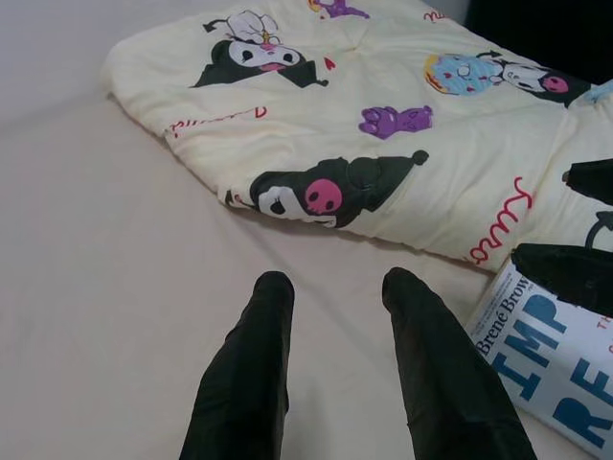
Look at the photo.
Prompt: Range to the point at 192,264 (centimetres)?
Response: ~44.9 cm

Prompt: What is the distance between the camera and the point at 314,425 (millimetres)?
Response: ~341 mm

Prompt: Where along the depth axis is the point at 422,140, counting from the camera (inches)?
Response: ~16.5 in

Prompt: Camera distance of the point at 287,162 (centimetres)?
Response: ~45.1 cm

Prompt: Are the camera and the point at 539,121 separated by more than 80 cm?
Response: no

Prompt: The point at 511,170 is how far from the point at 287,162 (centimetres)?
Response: ~24.0 cm

